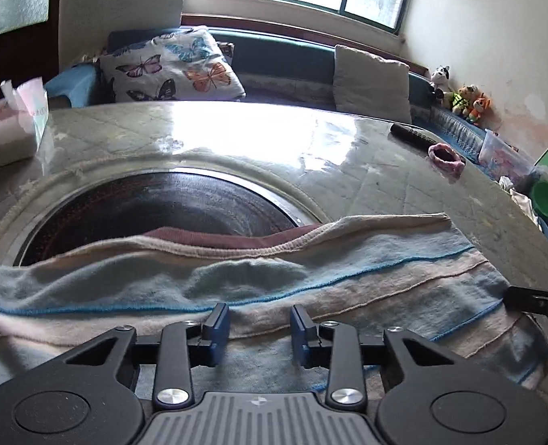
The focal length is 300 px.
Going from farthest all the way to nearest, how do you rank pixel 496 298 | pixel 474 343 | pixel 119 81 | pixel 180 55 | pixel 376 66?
pixel 376 66 > pixel 180 55 > pixel 119 81 > pixel 496 298 > pixel 474 343

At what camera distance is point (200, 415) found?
49 mm

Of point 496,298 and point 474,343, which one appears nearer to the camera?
point 474,343

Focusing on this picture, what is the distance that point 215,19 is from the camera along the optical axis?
5.461 ft

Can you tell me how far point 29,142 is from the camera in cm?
24.3

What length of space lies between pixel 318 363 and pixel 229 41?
1.749 m

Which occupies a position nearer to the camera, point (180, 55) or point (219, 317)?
point (219, 317)

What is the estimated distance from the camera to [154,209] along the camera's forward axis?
235 millimetres

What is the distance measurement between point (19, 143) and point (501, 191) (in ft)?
2.487

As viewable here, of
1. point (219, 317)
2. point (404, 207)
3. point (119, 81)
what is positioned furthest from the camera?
point (119, 81)

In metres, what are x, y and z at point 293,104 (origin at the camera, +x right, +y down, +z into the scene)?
(0.112, -0.668, 1.607)

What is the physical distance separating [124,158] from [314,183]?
0.201 meters

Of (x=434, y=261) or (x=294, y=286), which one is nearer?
(x=294, y=286)

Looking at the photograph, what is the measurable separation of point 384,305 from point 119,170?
263 millimetres

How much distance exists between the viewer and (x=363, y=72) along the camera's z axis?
5.489 feet

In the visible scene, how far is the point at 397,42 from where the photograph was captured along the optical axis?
236.3 centimetres

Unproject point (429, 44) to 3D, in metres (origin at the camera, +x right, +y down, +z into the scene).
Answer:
(1.398, -1.600, 2.055)

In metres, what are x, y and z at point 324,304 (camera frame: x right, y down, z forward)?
(0.030, 0.049, 0.173)

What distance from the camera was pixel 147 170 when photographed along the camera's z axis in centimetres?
27.4

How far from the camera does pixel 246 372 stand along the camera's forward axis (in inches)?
5.47

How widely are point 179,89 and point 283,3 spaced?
147.5 centimetres

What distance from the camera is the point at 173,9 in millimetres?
1344

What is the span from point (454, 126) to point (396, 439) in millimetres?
2285
